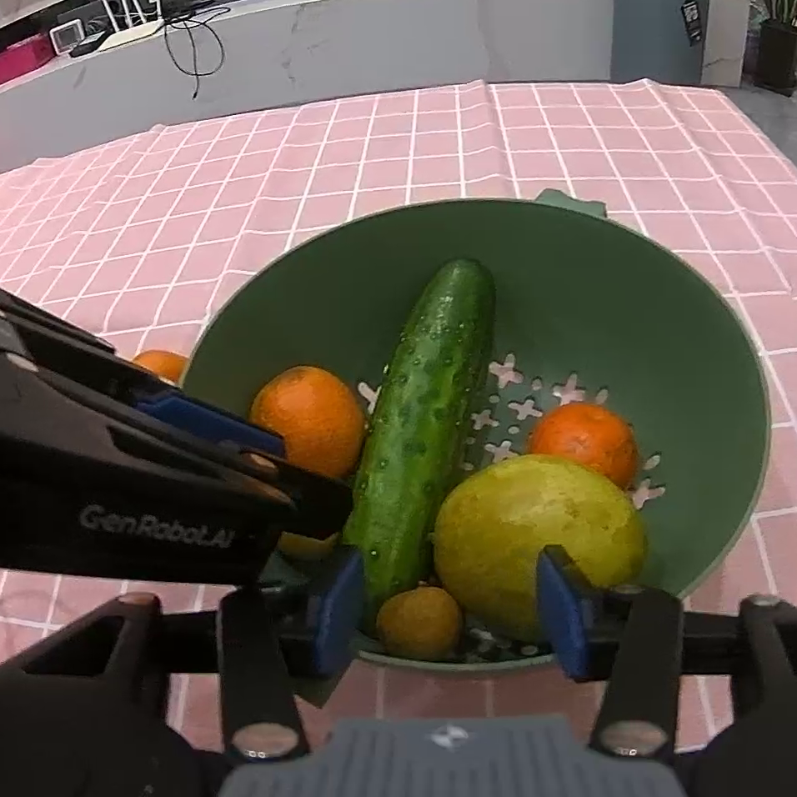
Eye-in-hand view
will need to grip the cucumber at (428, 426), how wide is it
About 3.7 centimetres.
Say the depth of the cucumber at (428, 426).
About 21.5 centimetres.
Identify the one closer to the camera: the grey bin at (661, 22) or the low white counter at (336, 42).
The grey bin.
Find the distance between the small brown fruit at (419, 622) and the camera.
About 18.2 centimetres.
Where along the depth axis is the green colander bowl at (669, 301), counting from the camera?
About 22.5 centimetres.
